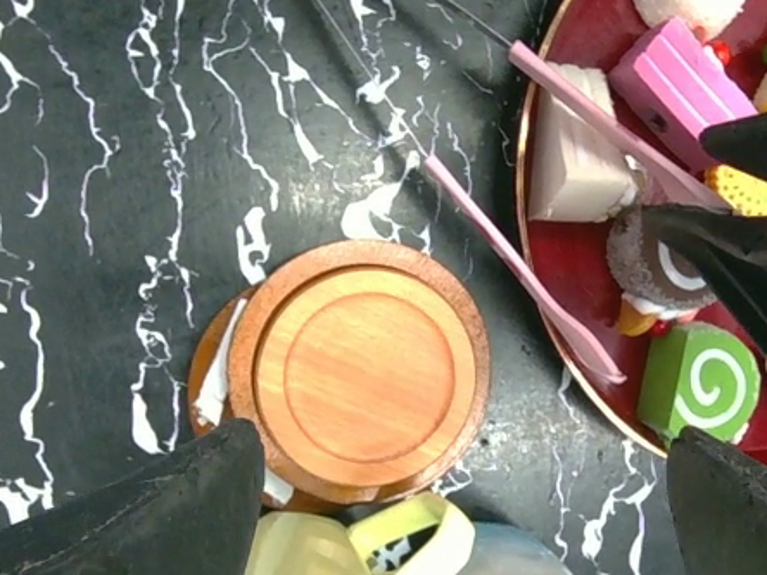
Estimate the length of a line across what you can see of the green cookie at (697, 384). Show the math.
True span ≈ 5.5 cm
Endpoints: (644, 373), (757, 397)
Span in pixels = √((757 - 644)² + (397 - 373)²) = 116 px
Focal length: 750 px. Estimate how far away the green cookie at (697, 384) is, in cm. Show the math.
Distance from the camera = focal length × true span / span in pixels = 750 × 5.5 / 116 = 35.6 cm
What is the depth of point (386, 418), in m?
0.306
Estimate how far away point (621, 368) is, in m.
0.377
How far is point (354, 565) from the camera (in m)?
0.264
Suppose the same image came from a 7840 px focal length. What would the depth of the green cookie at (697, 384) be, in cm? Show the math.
Distance from the camera = focal length × true span / span in pixels = 7840 × 5.5 / 116 = 371.7 cm
